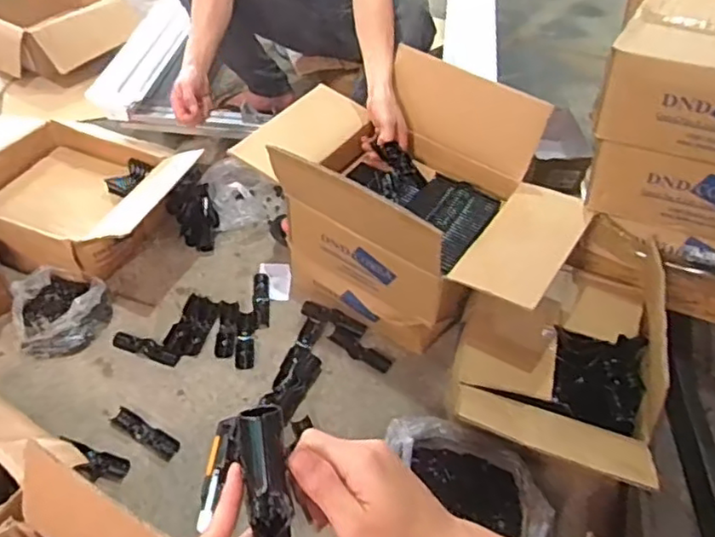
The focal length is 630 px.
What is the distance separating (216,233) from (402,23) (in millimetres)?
573

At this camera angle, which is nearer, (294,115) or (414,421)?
(414,421)

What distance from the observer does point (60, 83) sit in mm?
1709

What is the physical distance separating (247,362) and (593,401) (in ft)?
1.902

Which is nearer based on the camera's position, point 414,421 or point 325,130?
point 414,421

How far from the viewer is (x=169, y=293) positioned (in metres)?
1.234

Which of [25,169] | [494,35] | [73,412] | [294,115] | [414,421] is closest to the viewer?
[414,421]

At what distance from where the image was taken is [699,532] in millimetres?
936

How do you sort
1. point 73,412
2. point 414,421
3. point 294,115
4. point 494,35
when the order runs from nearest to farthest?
point 414,421 < point 73,412 < point 294,115 < point 494,35

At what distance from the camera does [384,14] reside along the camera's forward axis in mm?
1148

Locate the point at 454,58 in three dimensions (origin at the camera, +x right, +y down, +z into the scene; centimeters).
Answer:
(23.1, -50.1, 150.1)

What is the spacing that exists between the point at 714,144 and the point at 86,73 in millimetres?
1584

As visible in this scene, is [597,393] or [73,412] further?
[73,412]

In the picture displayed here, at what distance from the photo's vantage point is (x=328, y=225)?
3.385 feet

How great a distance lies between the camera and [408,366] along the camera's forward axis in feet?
3.770

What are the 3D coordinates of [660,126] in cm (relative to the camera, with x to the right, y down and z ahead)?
(41.8, -19.5, 86.6)

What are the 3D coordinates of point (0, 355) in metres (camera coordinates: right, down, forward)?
(-0.642, 0.155, 1.130)

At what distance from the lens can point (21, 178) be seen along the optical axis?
134.5 cm

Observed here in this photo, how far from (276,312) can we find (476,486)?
498mm

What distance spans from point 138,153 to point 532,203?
2.731 ft

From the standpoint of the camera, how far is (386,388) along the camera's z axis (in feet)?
3.523

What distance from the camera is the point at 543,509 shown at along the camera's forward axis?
0.892 metres

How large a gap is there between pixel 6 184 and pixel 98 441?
617 millimetres
